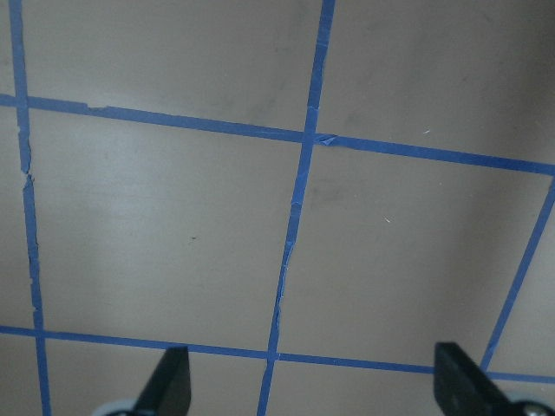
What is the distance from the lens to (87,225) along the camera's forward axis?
374 millimetres

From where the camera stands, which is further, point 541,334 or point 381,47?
point 541,334

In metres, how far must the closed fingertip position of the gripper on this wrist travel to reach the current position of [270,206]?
0.221

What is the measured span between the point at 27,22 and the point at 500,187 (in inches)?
16.72

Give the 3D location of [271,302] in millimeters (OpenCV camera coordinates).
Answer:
(-7, 94, 408)

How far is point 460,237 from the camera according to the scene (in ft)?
1.272

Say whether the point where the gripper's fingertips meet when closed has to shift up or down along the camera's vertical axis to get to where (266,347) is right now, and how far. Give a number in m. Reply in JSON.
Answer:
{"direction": "down", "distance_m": 0.089}

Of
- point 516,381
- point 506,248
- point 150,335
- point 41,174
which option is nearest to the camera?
point 41,174

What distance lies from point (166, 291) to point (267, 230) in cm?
12.1

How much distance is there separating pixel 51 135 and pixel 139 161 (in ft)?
0.248

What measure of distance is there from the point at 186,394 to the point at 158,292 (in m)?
0.276

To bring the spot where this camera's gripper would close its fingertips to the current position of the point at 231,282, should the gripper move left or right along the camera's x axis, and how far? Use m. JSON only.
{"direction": "left", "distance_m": 0.059}

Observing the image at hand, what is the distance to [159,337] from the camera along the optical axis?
42.0 cm

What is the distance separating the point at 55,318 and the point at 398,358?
1.188 feet

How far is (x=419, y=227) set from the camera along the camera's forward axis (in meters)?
0.383

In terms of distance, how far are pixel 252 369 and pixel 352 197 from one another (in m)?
0.219

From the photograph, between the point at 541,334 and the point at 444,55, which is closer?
the point at 444,55

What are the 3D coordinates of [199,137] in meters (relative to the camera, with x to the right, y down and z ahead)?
(-0.069, -0.062, 0.348)

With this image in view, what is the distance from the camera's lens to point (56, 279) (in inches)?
15.46

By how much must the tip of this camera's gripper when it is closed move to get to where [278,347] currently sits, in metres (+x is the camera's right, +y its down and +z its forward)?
(-0.012, 0.089, 0.268)

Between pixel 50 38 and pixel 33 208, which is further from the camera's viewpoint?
pixel 33 208

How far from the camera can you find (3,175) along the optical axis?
355mm

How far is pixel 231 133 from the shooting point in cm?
34.8

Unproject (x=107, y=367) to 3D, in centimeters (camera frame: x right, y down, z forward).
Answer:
(-18.4, 17.0, 43.2)

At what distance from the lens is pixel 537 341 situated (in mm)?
433

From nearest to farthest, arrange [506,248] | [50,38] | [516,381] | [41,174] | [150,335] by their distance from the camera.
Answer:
[50,38], [41,174], [506,248], [150,335], [516,381]

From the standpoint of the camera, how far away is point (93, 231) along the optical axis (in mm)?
376
